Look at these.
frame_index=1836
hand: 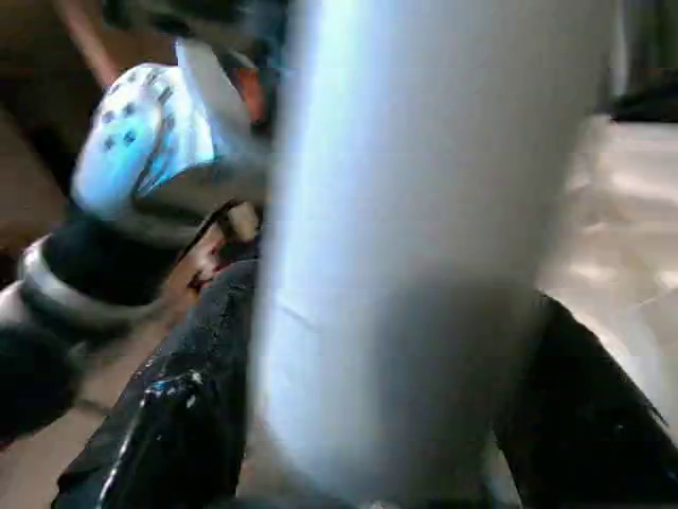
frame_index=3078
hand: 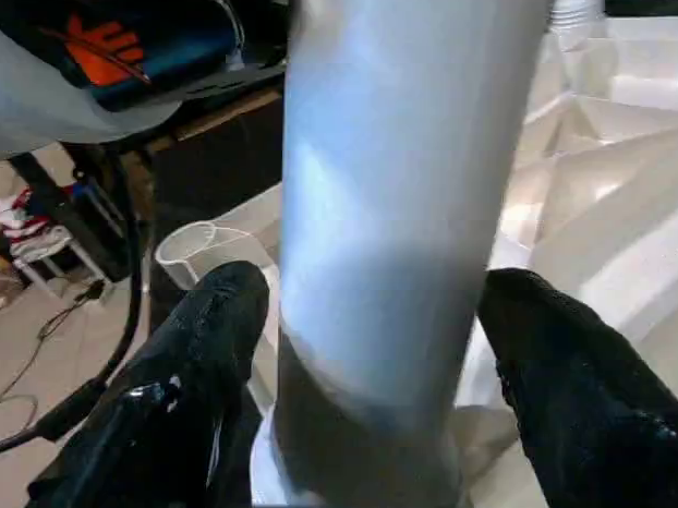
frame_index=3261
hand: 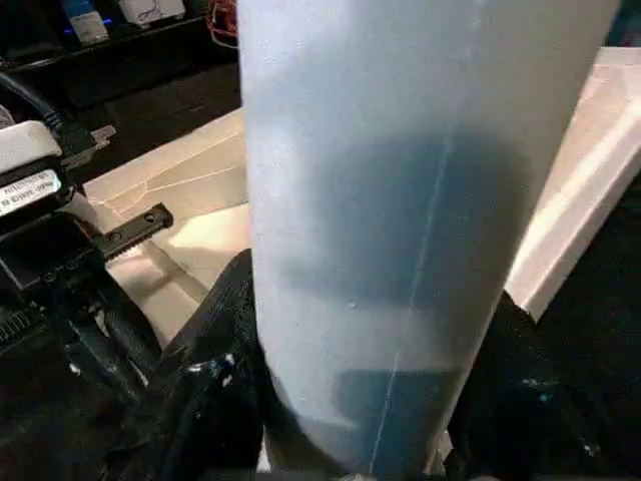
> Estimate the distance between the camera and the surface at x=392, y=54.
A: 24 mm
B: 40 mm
B
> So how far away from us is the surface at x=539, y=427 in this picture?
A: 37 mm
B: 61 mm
B
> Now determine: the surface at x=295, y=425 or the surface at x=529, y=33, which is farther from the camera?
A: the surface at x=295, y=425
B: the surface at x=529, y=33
A
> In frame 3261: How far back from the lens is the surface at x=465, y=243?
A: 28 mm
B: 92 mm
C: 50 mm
C
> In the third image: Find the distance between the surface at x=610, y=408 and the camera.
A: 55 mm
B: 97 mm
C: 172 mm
C
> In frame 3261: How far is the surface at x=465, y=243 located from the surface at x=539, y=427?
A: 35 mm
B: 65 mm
A
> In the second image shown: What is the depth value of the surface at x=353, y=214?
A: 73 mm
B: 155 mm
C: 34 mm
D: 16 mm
A
